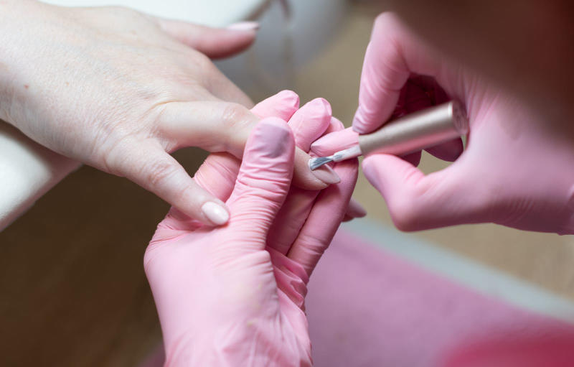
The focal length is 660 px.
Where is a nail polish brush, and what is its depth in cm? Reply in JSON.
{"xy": [407, 133], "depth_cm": 27.1}
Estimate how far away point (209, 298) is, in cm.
27.7
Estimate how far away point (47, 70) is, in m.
0.329
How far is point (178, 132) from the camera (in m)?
0.319
